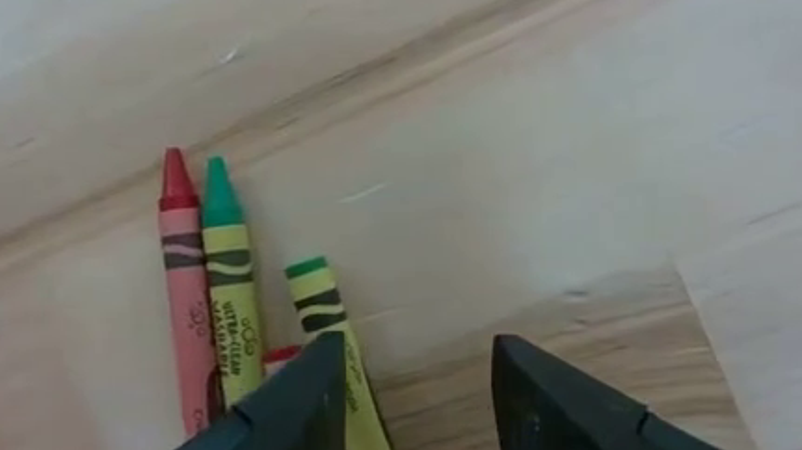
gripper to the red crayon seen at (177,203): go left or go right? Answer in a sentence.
The red crayon seen at (177,203) lies to the gripper's left.
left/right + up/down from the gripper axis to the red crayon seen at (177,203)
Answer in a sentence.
To center the red crayon seen at (177,203) on the tool axis, the gripper moves 4.7 cm left and 2.5 cm up.
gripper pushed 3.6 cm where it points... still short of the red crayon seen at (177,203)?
No
